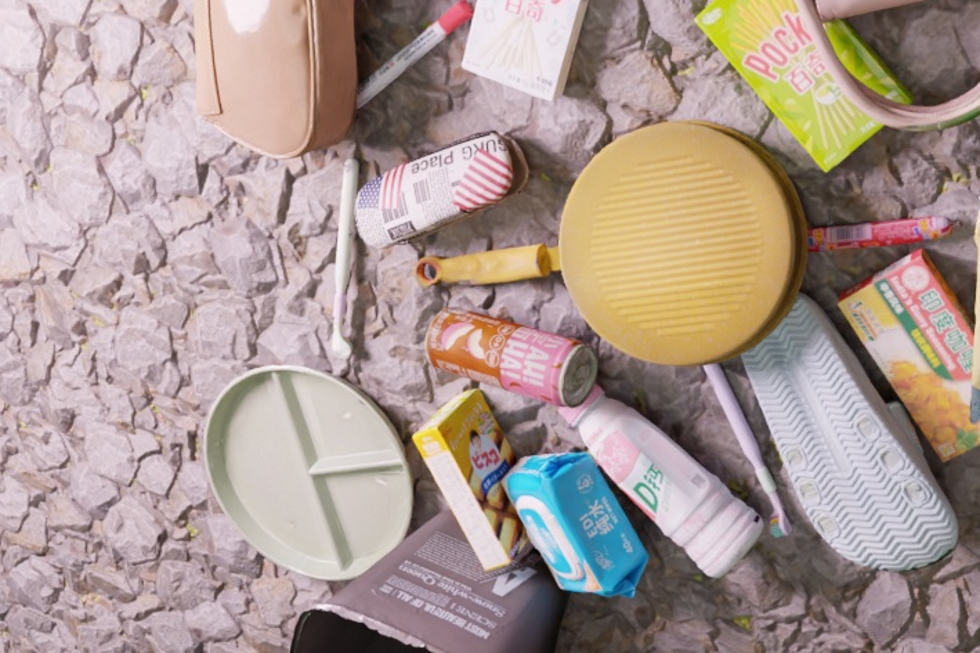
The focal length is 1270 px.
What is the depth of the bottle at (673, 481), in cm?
108.5
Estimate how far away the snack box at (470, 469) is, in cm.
113.2
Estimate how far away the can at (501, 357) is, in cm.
108.4
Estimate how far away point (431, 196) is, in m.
1.031
